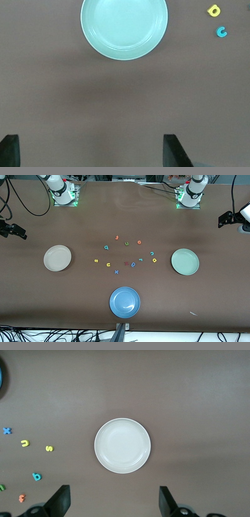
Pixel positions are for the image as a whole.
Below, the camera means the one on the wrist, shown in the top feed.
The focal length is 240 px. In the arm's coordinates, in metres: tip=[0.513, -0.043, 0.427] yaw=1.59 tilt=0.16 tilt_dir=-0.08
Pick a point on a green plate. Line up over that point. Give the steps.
Green plate: pixel (124, 16)
Spot straight below the gripper: (105, 29)
Gap right in the picture ≈ 0.043 m
Gap up in the picture ≈ 0.028 m
Picture right, in the arm's axes = (cos(yaw), sin(yaw)) = (cos(1.59), sin(1.59)) = (-0.019, 1.000)
Picture up, in the arm's axes = (-sin(yaw), cos(yaw)) = (-1.000, -0.019)
Move = gap right · picture right + gap up · picture up = 0.043 · (-0.019, 1.000) + 0.028 · (-1.000, -0.019) = (-0.029, 0.042) m
Goal = tip + move = (0.513, -0.043) + (-0.029, 0.042) = (0.484, -0.001) m
Distance to move = √((-0.029)² + 0.042²) = 0.051 m
Lined up already (within 0.02 m)? 0.051 ≥ 0.02, so no
